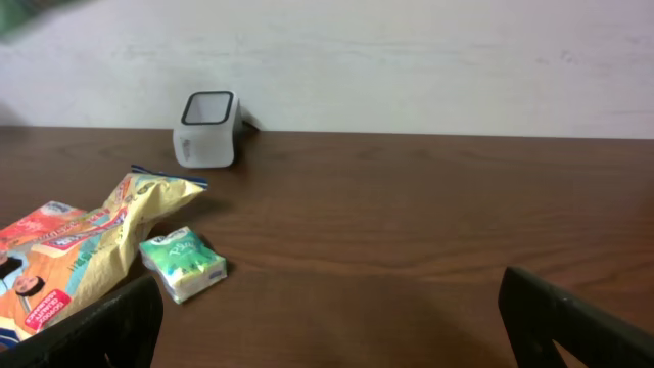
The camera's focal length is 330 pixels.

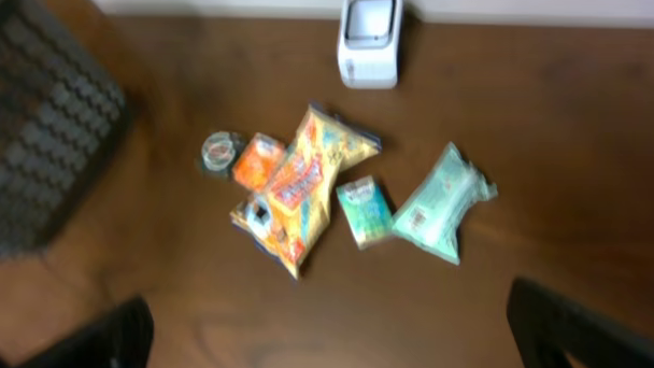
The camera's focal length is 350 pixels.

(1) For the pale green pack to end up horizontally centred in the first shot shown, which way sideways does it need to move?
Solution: right
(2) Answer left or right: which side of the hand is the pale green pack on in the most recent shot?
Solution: right
